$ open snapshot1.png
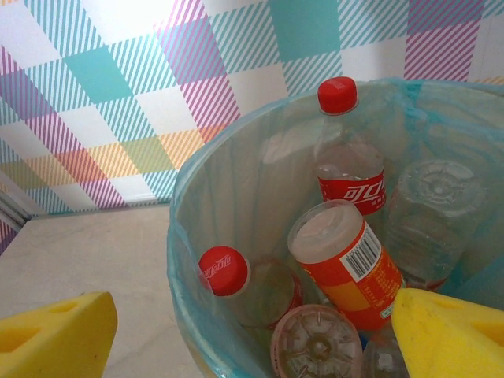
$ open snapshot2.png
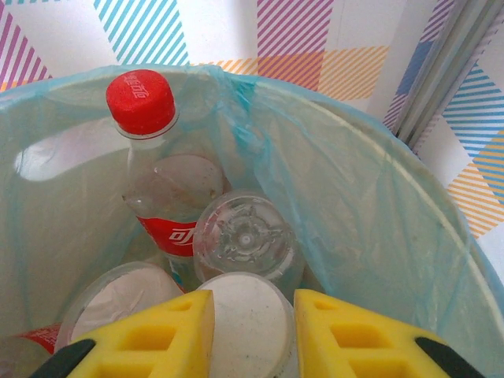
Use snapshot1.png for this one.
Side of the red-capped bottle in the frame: right.
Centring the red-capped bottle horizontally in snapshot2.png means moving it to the right.
